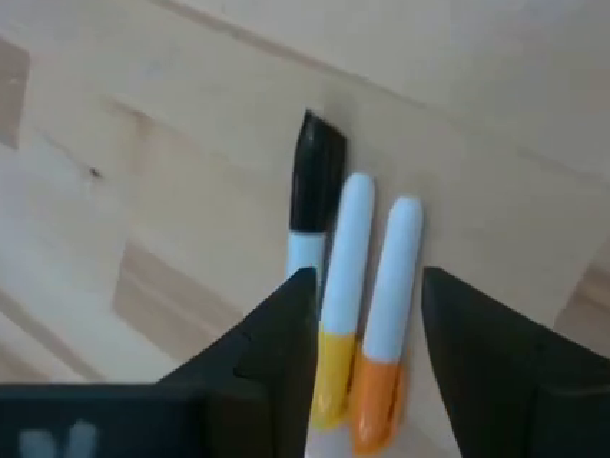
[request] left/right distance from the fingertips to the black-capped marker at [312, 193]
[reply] Left: 1.4 centimeters
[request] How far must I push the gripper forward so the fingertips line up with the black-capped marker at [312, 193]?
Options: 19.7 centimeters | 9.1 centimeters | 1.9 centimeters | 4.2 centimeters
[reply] 4.2 centimeters
